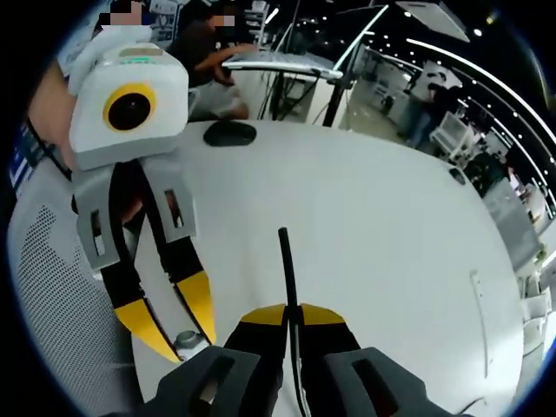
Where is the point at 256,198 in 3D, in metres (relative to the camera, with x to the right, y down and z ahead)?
(-0.041, -0.023, 0.246)

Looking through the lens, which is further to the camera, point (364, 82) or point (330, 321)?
point (364, 82)

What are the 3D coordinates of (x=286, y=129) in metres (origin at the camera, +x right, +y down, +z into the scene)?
(-0.001, -0.194, 0.380)

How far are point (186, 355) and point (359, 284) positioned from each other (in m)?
0.19

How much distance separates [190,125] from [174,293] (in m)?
0.35

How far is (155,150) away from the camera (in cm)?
9.0

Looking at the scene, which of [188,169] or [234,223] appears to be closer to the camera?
[234,223]

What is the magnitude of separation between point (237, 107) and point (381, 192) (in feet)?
3.22

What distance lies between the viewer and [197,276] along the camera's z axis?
9.7cm

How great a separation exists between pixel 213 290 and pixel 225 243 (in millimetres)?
56

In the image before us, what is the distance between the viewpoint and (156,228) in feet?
0.30

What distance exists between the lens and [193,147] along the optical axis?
29.2 centimetres

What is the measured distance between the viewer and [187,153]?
28.0cm

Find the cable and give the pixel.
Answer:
[286,265]

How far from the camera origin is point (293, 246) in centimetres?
21.3

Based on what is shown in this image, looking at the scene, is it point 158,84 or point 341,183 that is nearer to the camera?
point 158,84

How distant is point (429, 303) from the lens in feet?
0.62

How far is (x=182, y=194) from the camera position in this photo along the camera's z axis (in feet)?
0.35
